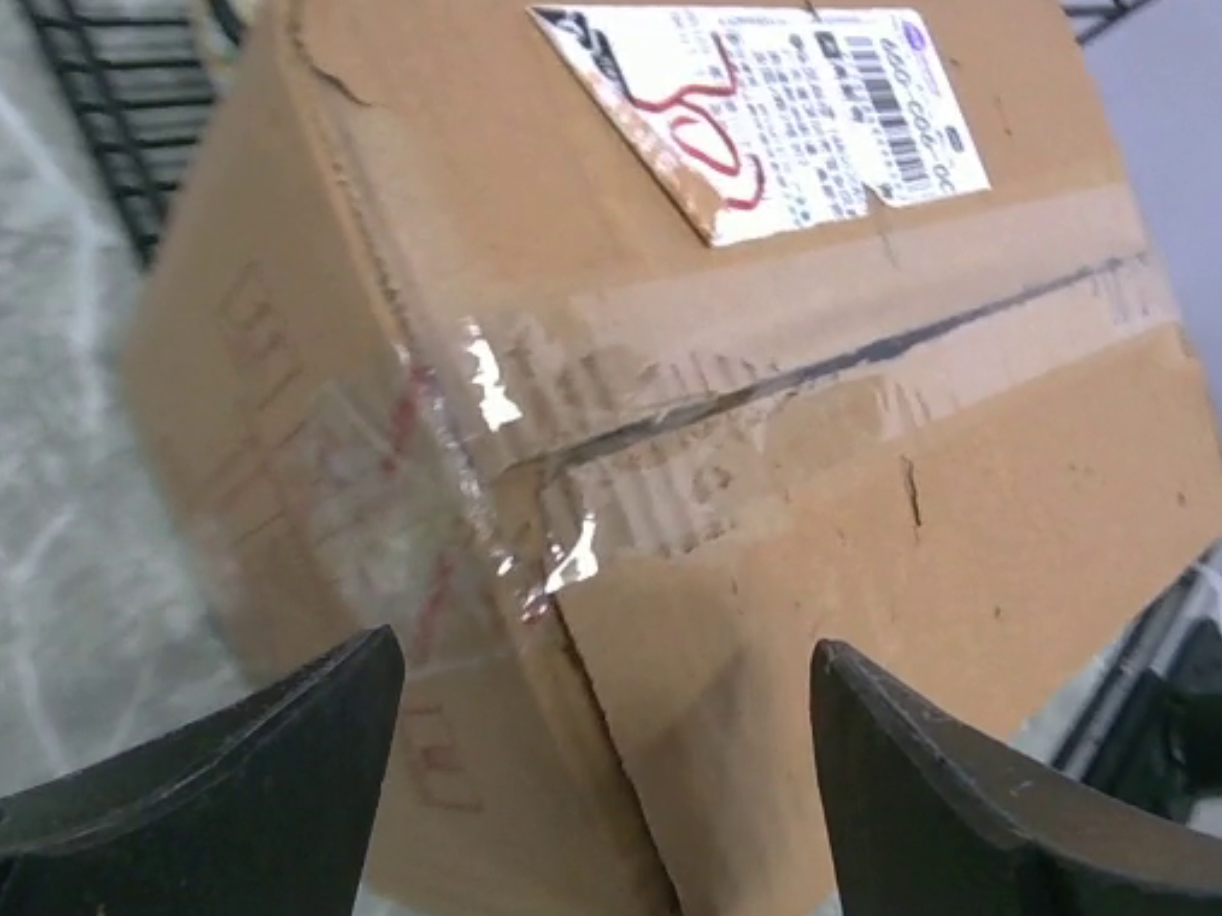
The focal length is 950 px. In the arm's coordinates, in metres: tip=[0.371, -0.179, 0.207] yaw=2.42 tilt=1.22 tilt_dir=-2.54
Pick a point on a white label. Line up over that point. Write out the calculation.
White label: pixel (772, 116)
Where the gripper would land: (598, 655)
Gap right in the picture ≈ 0.037 m
Gap up in the picture ≈ 0.118 m
Picture right, in the arm's axes = (cos(yaw), sin(yaw)) = (cos(2.42), sin(2.42)) = (-0.751, 0.661)
Picture up, in the arm's axes = (-sin(yaw), cos(yaw)) = (-0.661, -0.751)
Move = gap right × picture right + gap up × picture up = 0.037 × (-0.751, 0.661) + 0.118 × (-0.661, -0.751) = (-0.106, -0.064) m
New position = tip + move = (0.371, -0.179) + (-0.106, -0.064) = (0.265, -0.243) m
Distance to move = √((-0.106)² + (-0.064)²) = 0.124 m
Lined up already (within 0.02 m)? 0.124 ≥ 0.02, so no
